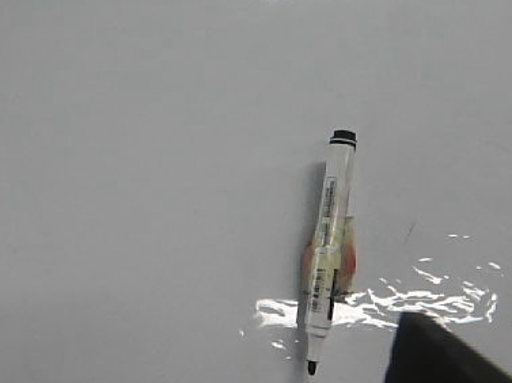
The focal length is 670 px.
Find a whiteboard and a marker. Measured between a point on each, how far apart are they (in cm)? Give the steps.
Whiteboard: pixel (37, 107), depth ~ 42.3 cm
Marker: pixel (323, 272), depth ~ 37.3 cm
Difference across the image ~ 19.5 cm
Depth difference = 42.3 - 37.3 = 5.0 cm
Total distance = sqrt(difference across the image**2 + depth difference**2) = sqrt(19.5**2 + 5.0**2) = 20.1 cm
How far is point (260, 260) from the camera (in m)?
0.40
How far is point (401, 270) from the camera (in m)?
0.40
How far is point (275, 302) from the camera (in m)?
0.39
